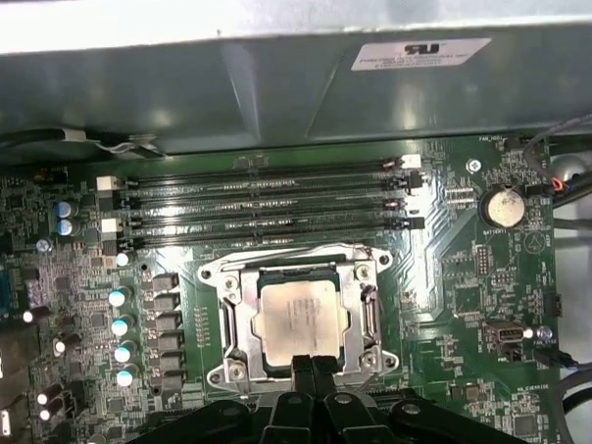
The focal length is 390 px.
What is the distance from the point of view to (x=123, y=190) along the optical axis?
0.19 m

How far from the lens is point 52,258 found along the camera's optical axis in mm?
198

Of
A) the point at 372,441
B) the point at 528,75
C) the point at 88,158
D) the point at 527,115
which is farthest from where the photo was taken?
the point at 88,158

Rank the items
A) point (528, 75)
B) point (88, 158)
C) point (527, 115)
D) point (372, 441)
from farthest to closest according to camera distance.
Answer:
point (88, 158) → point (527, 115) → point (528, 75) → point (372, 441)

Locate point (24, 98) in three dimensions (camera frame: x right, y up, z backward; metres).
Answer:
(-0.078, 0.035, -0.108)

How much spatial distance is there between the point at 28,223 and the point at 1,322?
5.2cm

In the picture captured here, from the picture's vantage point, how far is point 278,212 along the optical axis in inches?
7.98

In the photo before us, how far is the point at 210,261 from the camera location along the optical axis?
20.3 cm

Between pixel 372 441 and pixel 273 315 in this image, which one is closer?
pixel 372 441

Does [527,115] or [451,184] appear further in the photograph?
[451,184]

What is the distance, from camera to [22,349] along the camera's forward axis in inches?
7.30

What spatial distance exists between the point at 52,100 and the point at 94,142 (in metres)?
0.06

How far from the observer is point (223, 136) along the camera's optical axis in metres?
0.17

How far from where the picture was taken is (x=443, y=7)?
0.184ft

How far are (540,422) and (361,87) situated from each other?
0.22 metres

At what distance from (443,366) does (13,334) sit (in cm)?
21.9

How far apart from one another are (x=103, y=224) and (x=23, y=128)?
0.185 feet

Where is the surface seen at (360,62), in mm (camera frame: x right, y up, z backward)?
(16, 40, -98)

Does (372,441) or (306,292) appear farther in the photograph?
(306,292)

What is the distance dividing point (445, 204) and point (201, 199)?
12.9cm

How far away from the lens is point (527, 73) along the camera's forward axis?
116 millimetres

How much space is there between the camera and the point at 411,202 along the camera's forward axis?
0.634 ft

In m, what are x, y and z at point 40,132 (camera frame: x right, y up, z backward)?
(-0.096, 0.034, -0.143)
